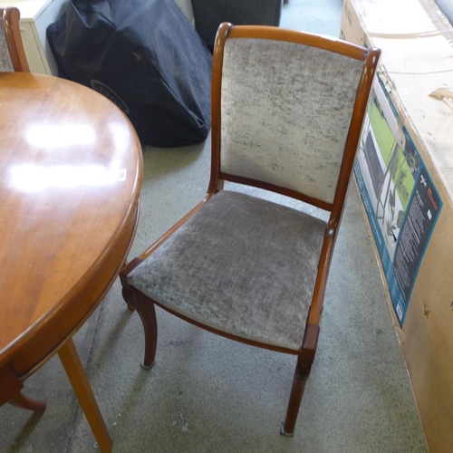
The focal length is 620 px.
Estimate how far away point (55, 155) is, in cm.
143.5
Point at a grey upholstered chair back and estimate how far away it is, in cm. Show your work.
Location: (285, 114)
Opposite edges: (271, 40), (305, 194)
Apparent size = √((305 - 271)² + (194 - 40)²) = 158 px
Physical size ≈ 39.5 cm
Depth = focal length · physical size / apparent size = 620 · 39.5 / 158 = 155.0 cm
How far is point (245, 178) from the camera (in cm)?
174.0
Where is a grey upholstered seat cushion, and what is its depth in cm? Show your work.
Location: (239, 268)
Opposite edges: (136, 268), (315, 270)
Apparent size = √((315 - 136)² + (270 - 268)²) = 179 px
Physical size ≈ 44.3 cm
Depth = focal length · physical size / apparent size = 620 · 44.3 / 179 = 153.4 cm
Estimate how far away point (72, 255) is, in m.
1.218
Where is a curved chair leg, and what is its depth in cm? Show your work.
Location: (301, 378)
Opposite edges: (286, 435), (314, 324)
Apparent size = √((314 - 286)² + (435 - 324)²) = 114 px
Physical size ≈ 26.7 cm
Depth = focal length · physical size / apparent size = 620 · 26.7 / 114 = 145.2 cm
